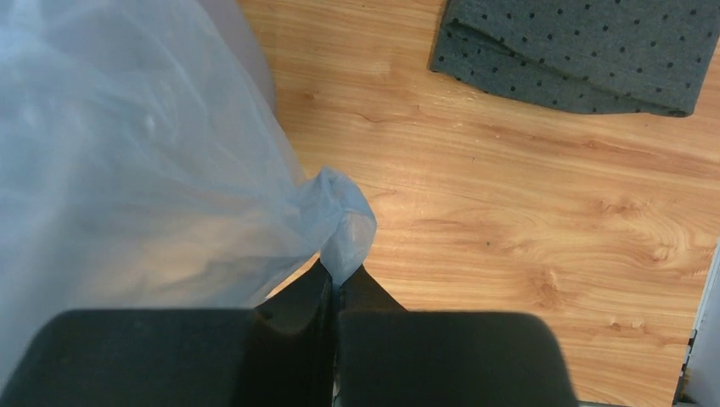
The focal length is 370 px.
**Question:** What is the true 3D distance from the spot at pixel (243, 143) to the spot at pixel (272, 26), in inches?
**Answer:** 6 inches

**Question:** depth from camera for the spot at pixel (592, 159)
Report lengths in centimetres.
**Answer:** 34 centimetres

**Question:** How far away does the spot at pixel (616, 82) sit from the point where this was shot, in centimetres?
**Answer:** 30 centimetres

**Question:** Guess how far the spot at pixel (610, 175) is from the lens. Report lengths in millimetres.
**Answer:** 340 millimetres

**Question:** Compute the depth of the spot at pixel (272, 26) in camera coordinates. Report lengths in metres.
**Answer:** 0.31 metres

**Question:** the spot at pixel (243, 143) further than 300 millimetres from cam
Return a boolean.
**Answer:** false

